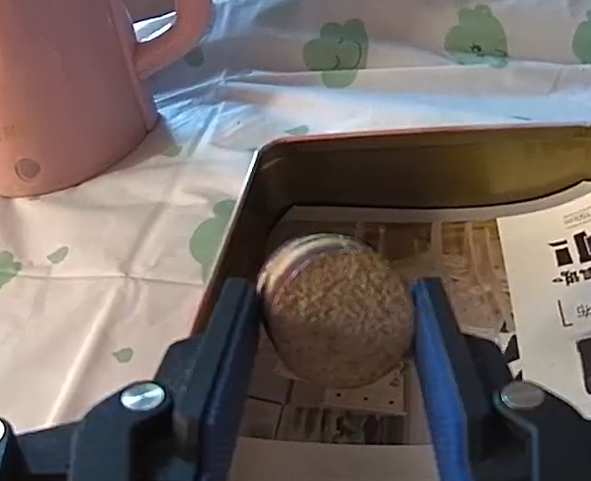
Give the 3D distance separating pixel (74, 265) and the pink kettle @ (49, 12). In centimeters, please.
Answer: 14.1
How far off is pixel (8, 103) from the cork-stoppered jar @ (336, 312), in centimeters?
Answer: 25.8
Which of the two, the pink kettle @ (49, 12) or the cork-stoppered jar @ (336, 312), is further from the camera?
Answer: pink kettle
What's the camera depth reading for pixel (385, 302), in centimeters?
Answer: 11.2
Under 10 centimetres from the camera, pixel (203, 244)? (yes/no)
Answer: no
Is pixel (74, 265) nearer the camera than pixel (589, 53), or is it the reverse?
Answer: pixel (74, 265)
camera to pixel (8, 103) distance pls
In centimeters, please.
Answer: 27.6
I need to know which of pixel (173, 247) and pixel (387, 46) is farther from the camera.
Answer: pixel (387, 46)
